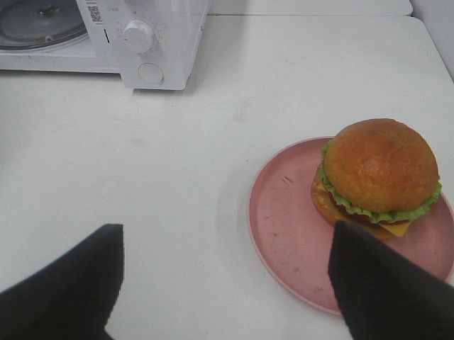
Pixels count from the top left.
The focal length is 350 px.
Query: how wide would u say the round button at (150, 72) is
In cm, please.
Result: I'd say 3.5 centimetres.
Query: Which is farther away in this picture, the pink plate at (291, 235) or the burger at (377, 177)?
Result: The pink plate is farther.
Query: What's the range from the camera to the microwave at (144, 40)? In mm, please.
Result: 443 millimetres.
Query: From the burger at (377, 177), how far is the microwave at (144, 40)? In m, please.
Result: Best guess: 0.314 metres.
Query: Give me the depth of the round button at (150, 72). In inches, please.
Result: I'd say 19.7 inches.
